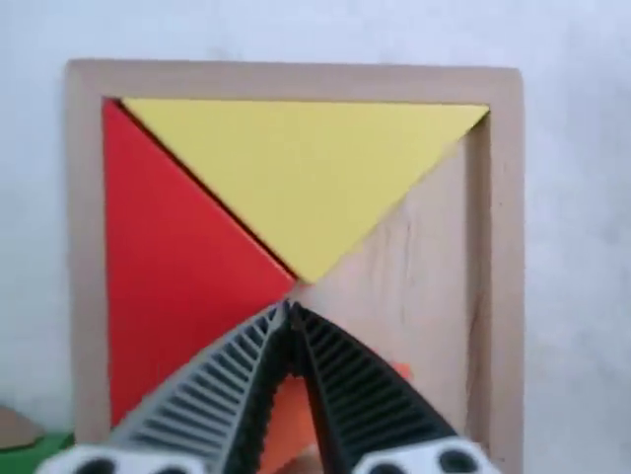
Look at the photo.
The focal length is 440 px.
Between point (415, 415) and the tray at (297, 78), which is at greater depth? the tray at (297, 78)
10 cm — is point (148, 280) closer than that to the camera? no
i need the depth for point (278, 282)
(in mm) 121 mm
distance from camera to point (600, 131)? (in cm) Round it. 13 cm
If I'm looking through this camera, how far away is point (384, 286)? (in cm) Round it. 13 cm
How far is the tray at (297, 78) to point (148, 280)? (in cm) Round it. 7 cm
